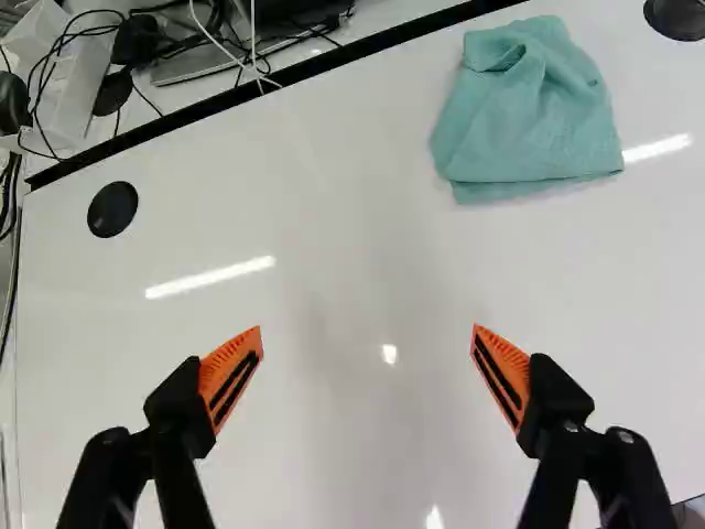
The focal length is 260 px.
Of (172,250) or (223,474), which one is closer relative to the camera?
(223,474)

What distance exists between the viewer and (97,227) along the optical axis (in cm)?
38.1

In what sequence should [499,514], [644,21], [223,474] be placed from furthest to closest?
[644,21], [223,474], [499,514]

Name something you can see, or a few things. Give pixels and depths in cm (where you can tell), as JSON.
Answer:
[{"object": "green towel", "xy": [527, 110], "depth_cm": 27.8}, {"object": "round black cap", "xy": [674, 17]}, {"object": "cables", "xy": [238, 43]}, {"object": "white tabletop", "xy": [364, 247], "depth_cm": 31.4}]

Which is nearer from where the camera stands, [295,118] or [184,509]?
[184,509]

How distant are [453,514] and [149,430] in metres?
0.28

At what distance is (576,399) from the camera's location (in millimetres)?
99

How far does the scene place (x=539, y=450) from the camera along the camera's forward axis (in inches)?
4.25

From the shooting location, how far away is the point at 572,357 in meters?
0.26

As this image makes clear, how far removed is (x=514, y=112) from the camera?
0.907 ft

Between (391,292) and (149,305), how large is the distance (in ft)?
1.03

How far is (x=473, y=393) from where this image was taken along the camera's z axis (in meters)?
0.26

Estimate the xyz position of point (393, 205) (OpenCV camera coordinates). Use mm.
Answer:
(39, -83, 319)

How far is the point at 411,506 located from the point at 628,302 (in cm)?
29.4

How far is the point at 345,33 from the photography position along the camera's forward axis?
1.240 ft

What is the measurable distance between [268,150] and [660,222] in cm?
47.1

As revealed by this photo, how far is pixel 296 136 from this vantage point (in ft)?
1.18

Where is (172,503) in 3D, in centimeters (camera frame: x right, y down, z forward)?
(-5.9, 7.2, 8.0)
